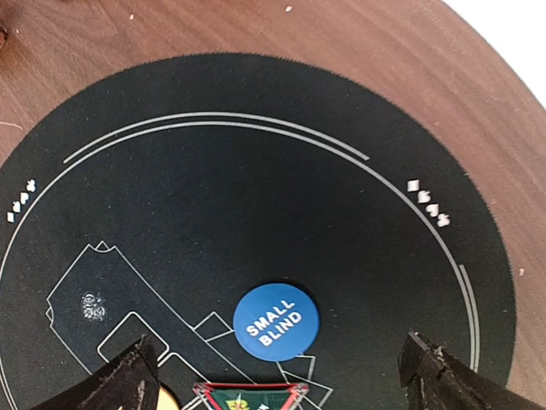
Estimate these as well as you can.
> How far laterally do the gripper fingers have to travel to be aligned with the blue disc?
Left by 0.1 inches
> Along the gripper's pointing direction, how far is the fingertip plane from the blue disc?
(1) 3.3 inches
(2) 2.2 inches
(2)
